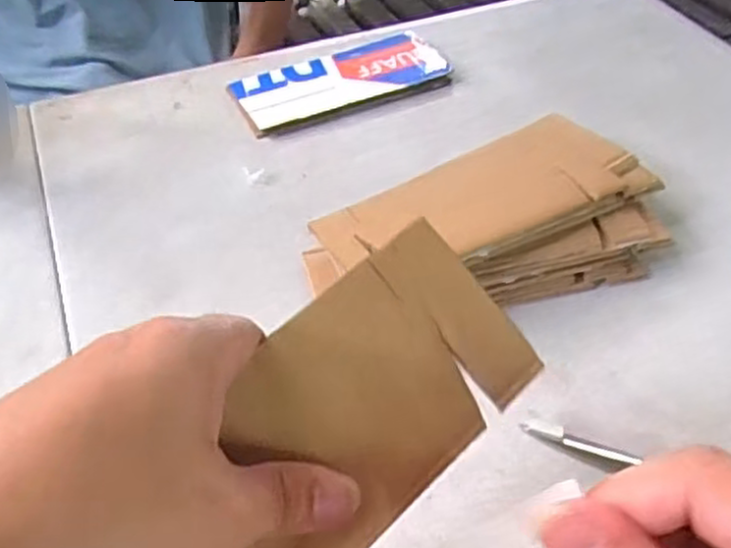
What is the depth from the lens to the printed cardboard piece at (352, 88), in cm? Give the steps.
Edges: (240, 111), (441, 54)
Actual size across the view: about 17.8 cm
Apparent size = sqrt((441 - 240)^2 + (111 - 54)^2) = 209 px
Focal length: about 740 px
Depth = focal length * actual size / apparent size = 740 * 17.8 / 209 = 63.0 cm
